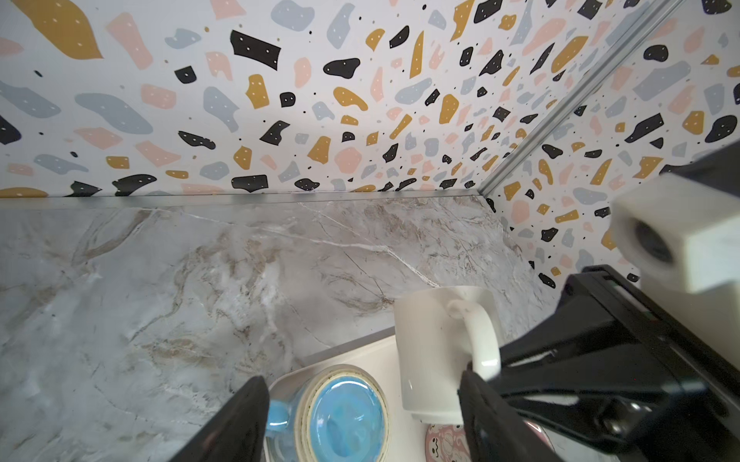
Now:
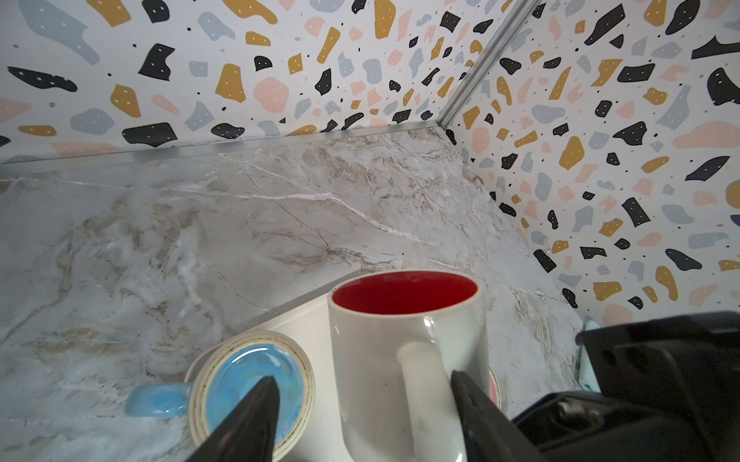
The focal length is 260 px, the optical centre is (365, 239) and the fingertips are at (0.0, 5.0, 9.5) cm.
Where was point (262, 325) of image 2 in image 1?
[329, 360]
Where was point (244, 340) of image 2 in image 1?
[338, 370]
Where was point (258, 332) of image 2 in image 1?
[345, 365]
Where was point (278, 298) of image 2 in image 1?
[339, 338]
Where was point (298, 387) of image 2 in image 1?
[380, 425]
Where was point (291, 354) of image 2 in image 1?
[374, 390]
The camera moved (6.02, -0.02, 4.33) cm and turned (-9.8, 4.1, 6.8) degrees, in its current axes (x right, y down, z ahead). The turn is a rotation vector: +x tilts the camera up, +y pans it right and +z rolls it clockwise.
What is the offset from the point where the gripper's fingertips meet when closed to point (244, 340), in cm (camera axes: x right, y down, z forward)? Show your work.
Same point in image 1: (338, 370)
Lens distortion: small
With the camera's turn undone = (338, 370) rotated by (9.8, -4.1, -6.8) degrees = (334, 322)
Disparity in x = 334 − 244 = 90 px
Pixels from centre = 334 − 365 = -31 px
Depth = (focal length × move right − pixels from centre × move ahead) / disparity = (260 × 6.02 − (-31) × 4.33) / 90 = (1565.2 − (-134.23)) / 90 = 1699.43 / 90 = 18.9 cm
Right of the camera ≈ -8.9 cm
Down from the camera ≈ 6.8 cm
Offset = (right, down, depth) − fingertips = (-8.9, 6.8, 18.9) − (0.0, 5.0, 9.5) = (-8.9, 1.8, 9.4) cm
Between the fingers? no
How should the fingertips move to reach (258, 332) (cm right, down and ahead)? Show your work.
Same point in image 1: (345, 365)
Lens distortion: small
With the camera's turn undone = (345, 365) rotated by (9.8, -4.1, -6.8) degrees = (340, 317)
Disparity in x = 340 − 258 = 82 px
Pixels from centre = 340 − 365 = -25 px
Depth = (focal length × move right − pixels from centre × move ahead) / disparity = (260 × 6.02 − (-25) × 4.33) / 82 = (1565.2 − (-108.25)) / 82 = 1673.45 / 82 = 20.4 cm
Right of the camera ≈ -8.5 cm
Down from the camera ≈ 6.8 cm
Offset = (right, down, depth) − fingertips = (-8.5, 6.8, 20.4) − (0.0, 5.0, 9.5) = (-8.5, 1.8, 10.9) cm
Between the fingers? no
